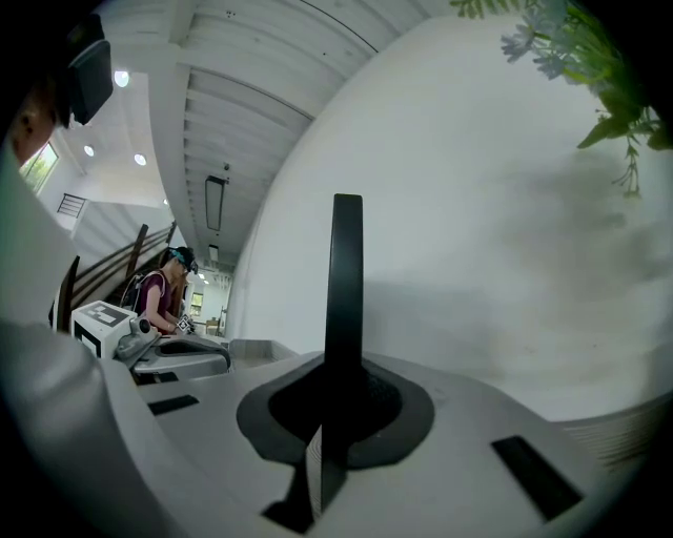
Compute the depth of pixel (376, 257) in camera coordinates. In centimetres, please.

23.3 centimetres.

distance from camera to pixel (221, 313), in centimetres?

Close to 451.2 centimetres.

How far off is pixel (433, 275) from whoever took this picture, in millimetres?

Estimated at 162 millimetres.

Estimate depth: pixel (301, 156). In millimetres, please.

Its depth is about 888 millimetres.

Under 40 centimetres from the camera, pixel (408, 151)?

Yes

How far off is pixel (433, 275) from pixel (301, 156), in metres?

Roughly 1.097 metres.

